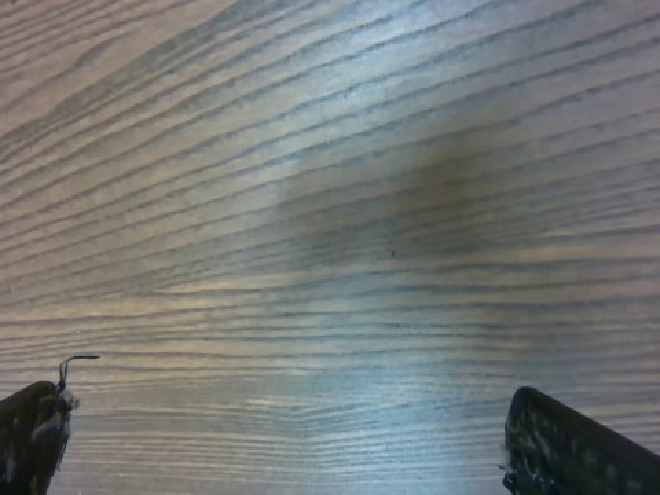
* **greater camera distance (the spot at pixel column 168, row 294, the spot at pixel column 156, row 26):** The spot at pixel column 168, row 294
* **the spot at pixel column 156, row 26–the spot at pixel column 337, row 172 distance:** 10.1 cm
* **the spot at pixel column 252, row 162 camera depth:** 19.6 cm
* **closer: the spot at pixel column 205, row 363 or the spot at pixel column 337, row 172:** The spot at pixel column 337, row 172
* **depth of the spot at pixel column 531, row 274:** 18.9 cm
